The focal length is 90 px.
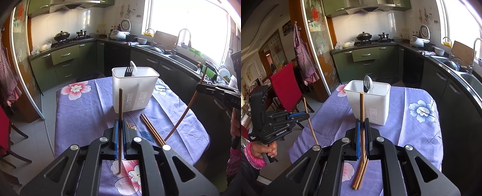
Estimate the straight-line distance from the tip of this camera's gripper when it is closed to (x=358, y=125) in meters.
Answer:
0.019

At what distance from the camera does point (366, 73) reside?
187.2 cm

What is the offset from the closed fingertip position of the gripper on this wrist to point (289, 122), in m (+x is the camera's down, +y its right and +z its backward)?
(0.015, -0.164, -0.032)

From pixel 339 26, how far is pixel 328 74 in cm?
127.7

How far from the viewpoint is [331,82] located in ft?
5.238

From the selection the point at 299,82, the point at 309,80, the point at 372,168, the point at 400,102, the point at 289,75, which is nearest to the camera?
the point at 372,168

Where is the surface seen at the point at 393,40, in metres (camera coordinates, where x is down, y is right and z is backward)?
(-1.399, 0.767, -1.770)

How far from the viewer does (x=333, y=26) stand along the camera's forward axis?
1.606 meters

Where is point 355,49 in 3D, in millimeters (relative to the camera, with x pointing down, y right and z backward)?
(-907, -102, -1519)

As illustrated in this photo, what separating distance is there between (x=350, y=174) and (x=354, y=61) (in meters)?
1.649

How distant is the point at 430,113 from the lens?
33.0 cm

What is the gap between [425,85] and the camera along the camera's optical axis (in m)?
0.863

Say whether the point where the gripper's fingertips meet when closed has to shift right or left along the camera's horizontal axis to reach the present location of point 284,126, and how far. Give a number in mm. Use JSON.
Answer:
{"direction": "left", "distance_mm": 162}

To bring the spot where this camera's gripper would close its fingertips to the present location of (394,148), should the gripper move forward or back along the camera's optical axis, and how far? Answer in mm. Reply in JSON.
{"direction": "back", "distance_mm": 58}

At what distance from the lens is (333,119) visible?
41.3 centimetres

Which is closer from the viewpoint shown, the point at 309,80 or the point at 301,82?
the point at 309,80

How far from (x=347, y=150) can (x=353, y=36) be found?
2.302m

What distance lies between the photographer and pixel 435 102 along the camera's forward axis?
2.225 feet

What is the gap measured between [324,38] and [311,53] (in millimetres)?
535

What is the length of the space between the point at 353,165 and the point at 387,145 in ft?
0.816

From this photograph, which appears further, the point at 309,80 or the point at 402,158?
the point at 309,80

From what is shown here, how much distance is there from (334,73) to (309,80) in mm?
576

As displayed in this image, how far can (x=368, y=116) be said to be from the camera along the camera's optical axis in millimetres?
339

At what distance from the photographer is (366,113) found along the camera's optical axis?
1.106 feet

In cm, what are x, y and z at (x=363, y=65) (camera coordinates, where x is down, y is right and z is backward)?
(-66.5, 4.7, -174.5)

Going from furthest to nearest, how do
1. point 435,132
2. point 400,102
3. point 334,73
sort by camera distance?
point 334,73 → point 400,102 → point 435,132

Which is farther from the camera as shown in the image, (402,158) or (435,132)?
(435,132)
